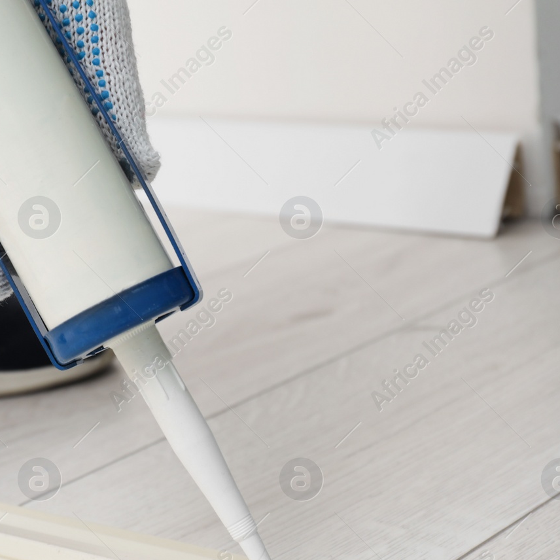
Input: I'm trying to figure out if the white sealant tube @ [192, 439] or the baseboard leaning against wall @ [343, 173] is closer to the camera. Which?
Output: the white sealant tube
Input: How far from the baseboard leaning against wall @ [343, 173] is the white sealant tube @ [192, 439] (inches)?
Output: 18.6 inches
